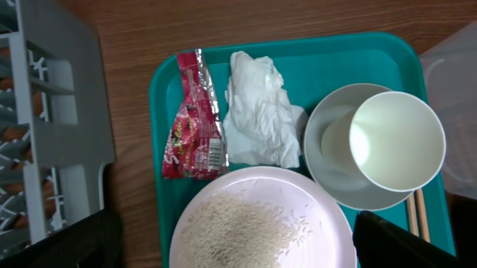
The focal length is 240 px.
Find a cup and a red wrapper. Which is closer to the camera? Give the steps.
Cup: at (394, 141), depth ≈ 22.1 cm
Red wrapper: at (193, 118), depth ≈ 25.9 cm
Compare the depths: 22.1 < 25.9
Closer: cup
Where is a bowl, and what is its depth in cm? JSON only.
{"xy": [336, 179], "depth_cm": 25.2}
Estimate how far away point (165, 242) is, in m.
0.246
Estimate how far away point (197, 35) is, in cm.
28.3
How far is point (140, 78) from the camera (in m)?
0.276
